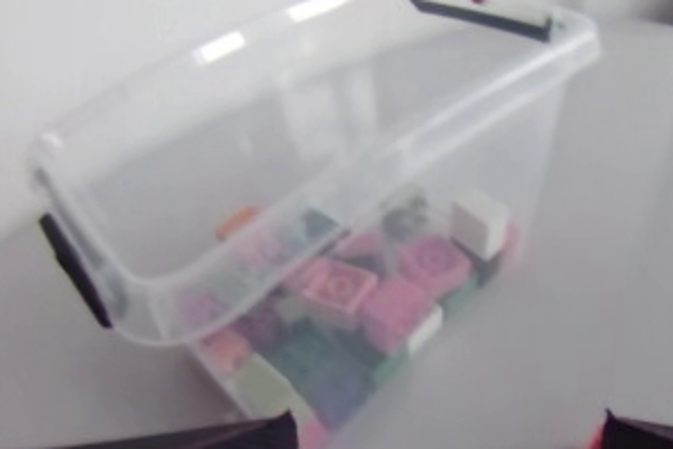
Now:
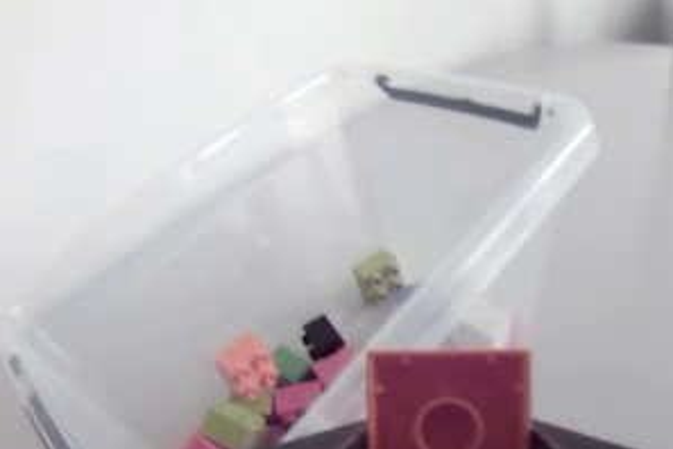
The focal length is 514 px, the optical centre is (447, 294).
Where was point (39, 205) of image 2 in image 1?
[68, 96]
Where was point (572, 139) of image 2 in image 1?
[575, 38]
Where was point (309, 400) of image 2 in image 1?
[310, 279]
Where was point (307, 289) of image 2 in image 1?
[314, 182]
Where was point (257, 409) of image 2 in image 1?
[255, 276]
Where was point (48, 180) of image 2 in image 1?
[80, 74]
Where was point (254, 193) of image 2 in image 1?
[280, 77]
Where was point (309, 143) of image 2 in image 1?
[336, 42]
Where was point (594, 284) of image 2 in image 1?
[592, 213]
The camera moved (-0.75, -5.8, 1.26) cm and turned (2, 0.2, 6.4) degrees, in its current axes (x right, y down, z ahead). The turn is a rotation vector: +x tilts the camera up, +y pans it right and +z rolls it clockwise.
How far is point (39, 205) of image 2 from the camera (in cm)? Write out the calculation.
Match in image 1: (68, 96)
Lens distortion: too large to triangulate
Estimated depth ≈ 39.3 cm
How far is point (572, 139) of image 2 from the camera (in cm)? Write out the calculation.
Match in image 1: (575, 38)
Lens distortion: too large to triangulate
Estimated depth ≈ 22.8 cm
